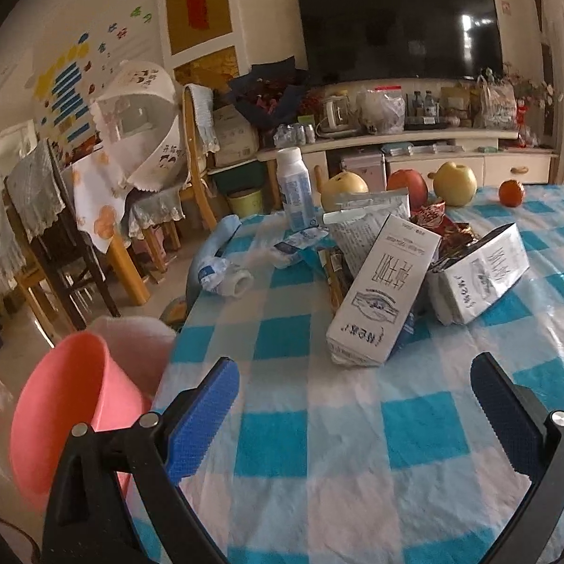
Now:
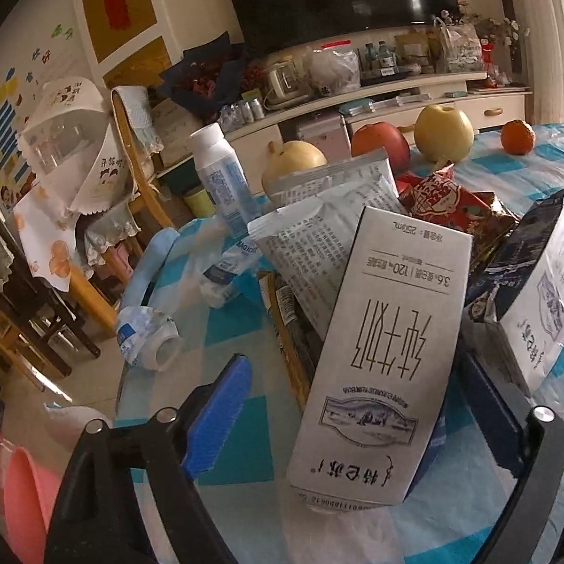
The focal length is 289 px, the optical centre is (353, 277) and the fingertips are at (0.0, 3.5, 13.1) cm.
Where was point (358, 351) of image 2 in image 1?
[375, 274]
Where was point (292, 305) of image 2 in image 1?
[340, 262]
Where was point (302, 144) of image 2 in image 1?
[355, 176]
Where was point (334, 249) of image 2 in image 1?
[369, 235]
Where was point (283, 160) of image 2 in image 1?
[339, 183]
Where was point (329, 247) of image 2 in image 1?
[367, 234]
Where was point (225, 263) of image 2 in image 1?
[291, 241]
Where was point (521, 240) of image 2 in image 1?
[472, 246]
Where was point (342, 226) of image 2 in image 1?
[376, 225]
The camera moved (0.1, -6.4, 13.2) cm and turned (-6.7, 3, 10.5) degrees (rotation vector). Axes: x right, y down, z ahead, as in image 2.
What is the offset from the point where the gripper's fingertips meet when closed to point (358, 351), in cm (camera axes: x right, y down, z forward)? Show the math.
In image 1: (375, 274)
Lens distortion: small
With the camera's turn undone = (375, 274) rotated by (6.7, -3, -10.5) degrees = (356, 238)
Parallax in y = 238 − 351 = -113 px
Pixels from centre = 238 − 277 = -39 px
Depth = (focal length × move down − pixels from centre × move ahead) ÷ parallax = (289 × (-6.4) − (-39) × 13.2) ÷ (-113) = (-1849.6 − (-514.8)) ÷ (-113) = -1334.8 ÷ (-113) = 11.8 cm
Right of the camera = (x − centre x) × depth ÷ focal length = (358 − 353) × 11.8 ÷ 289 = 0.2 cm
Down from the camera = (y − centre y) × depth ÷ focal length = (351 − 277) × 11.8 ÷ 289 = 3.0 cm
Offset = (right, down, depth) − fingertips = (0.2, 3.0, 11.8) − (0.0, 3.5, 13.1) = (0.2, -0.5, -1.3) cm
Between the fingers? yes
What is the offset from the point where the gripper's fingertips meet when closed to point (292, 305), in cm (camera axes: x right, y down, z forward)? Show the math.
In image 1: (340, 262)
Lens distortion: small
With the camera's turn undone = (340, 262) rotated by (6.7, -3, -10.5) degrees = (319, 232)
Parallax in y = 232 − 305 = -73 px
Pixels from centre = 232 − 277 = -45 px
Depth = (focal length × move down − pixels from centre × move ahead) ÷ parallax = (289 × (-6.4) − (-45) × 13.2) ÷ (-73) = (-1849.6 − (-594)) ÷ (-73) = -1255.6 ÷ (-73) = 17.2 cm
Right of the camera = (x − centre x) × depth ÷ focal length = (292 − 353) × 17.2 ÷ 289 = -3.6 cm
Down from the camera = (y − centre y) × depth ÷ focal length = (305 − 277) × 17.2 ÷ 289 = 1.7 cm
Offset = (right, down, depth) − fingertips = (-3.6, 1.7, 17.2) − (0.0, 3.5, 13.1) = (-3.6, -1.8, 4.1) cm
Between the fingers? no
